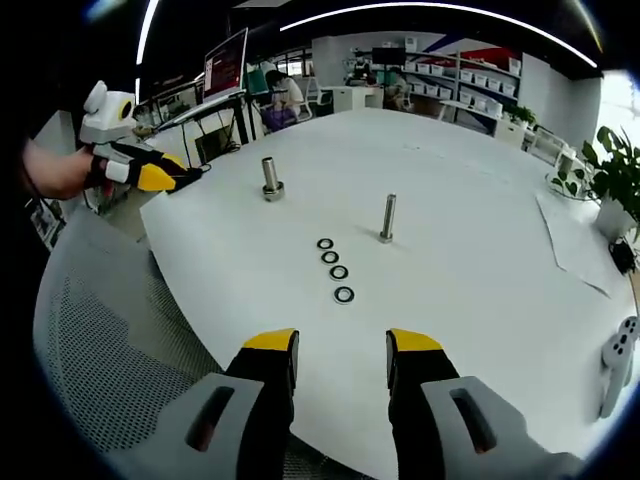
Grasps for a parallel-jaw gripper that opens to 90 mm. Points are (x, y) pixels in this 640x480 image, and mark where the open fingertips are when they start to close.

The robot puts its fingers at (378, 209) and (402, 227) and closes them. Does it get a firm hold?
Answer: Yes

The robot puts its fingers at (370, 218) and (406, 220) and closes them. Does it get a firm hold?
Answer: Yes

